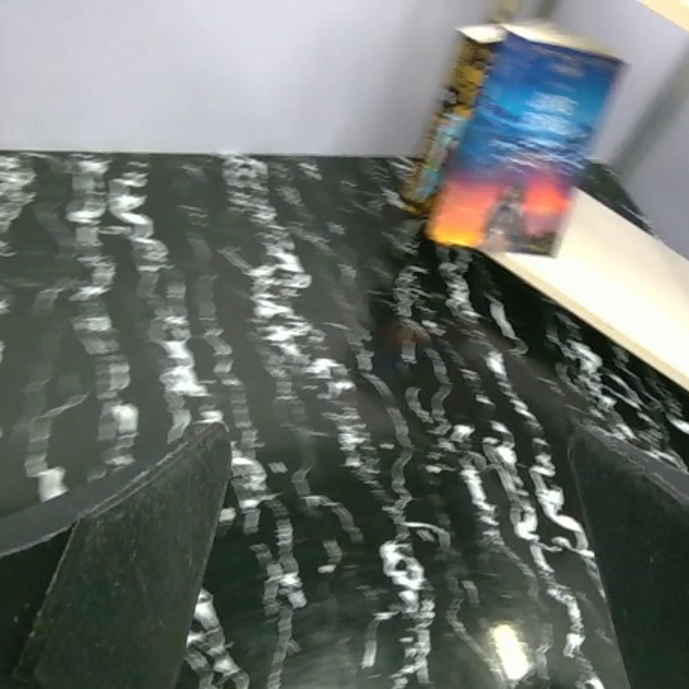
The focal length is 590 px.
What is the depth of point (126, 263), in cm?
57.4
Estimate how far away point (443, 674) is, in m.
0.45
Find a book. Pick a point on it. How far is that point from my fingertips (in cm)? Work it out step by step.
Where the fingertips would meet: pixel (406, 442), depth ≈ 14.9 cm
Book: pixel (512, 173), depth ≈ 59.0 cm
Forward = object depth - fingertip depth = 59.0 - 14.9 = 44.1 cm
Right of the fingertips ≈ 10.2 cm
Down from the fingertips ≈ -21.4 cm
Distance = √(forward² + right² + down²) = √(44.1² + 10.2² + (-21.4)²) = 50.1 cm
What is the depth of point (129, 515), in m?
0.10
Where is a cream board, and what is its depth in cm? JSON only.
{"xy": [613, 273], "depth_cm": 69.1}
